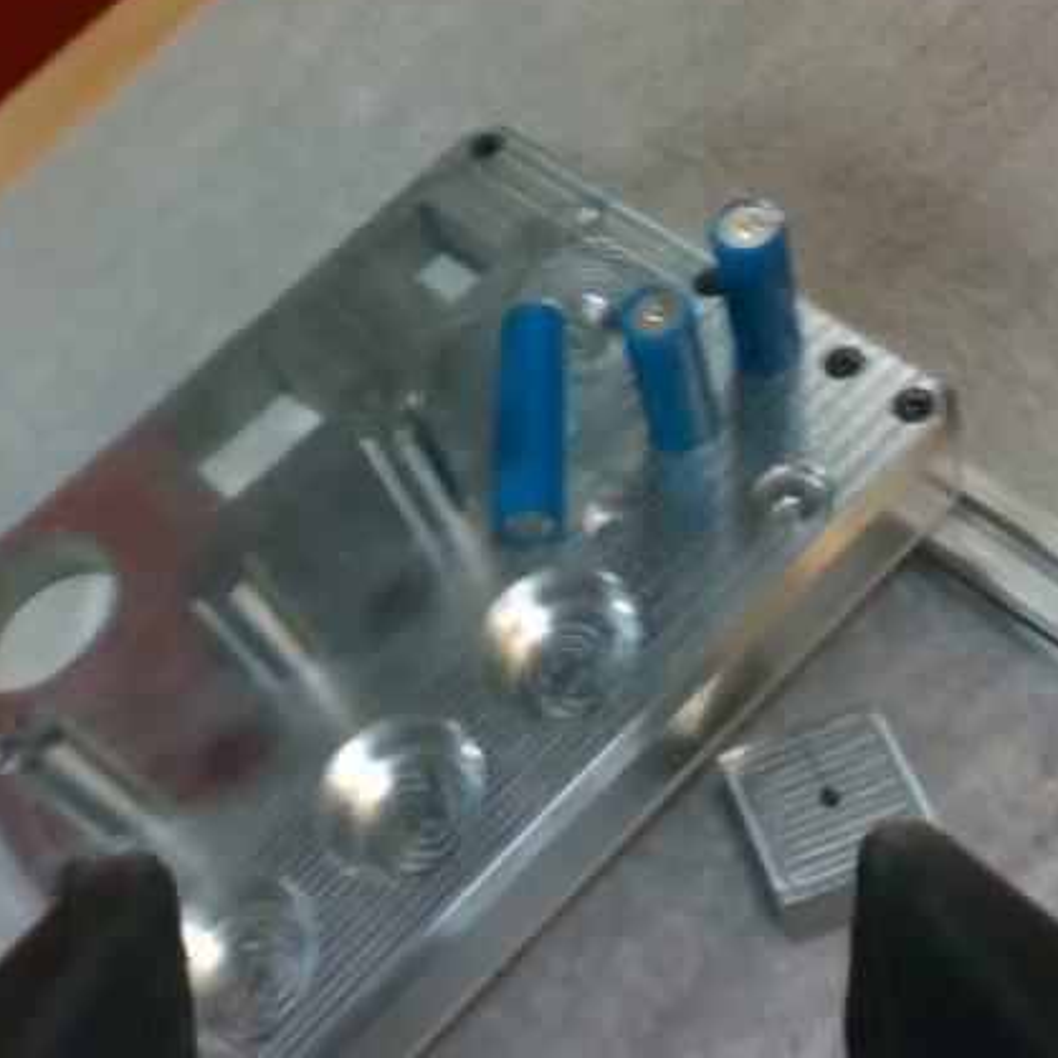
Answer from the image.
Along whichever side is longest, how long is the cylinder at pixel (527,421)? Report lengths in millimeters. Tell me briefly.
I'd put the cylinder at pixel (527,421) at 67 millimeters.
Find the distance between the cylinder at pixel (527,421) and the camera. Report lengths in millimeters. Tell me briefly.
Roughly 390 millimeters from the viewpoint.
Before I do anything, I need to know how wide the cylinder at pixel (527,421) is. Report lengths in millimeters. Tell me briefly.
17 millimeters or so.
what is distance of the fixture at pixel (246,606) to the camera
Report lengths in millimeters. Tell me briefly.
Somewhere near 361 millimeters.
